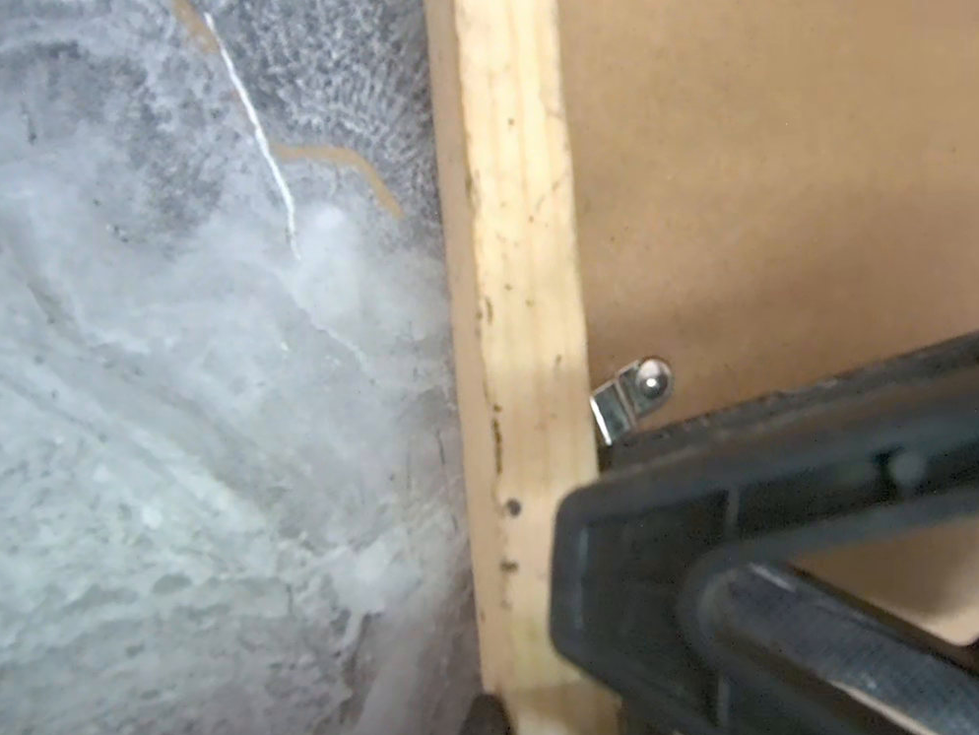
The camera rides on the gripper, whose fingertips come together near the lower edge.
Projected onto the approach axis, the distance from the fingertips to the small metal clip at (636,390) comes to 0.029 metres.
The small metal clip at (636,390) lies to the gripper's right.
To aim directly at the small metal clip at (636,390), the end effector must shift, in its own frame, up.
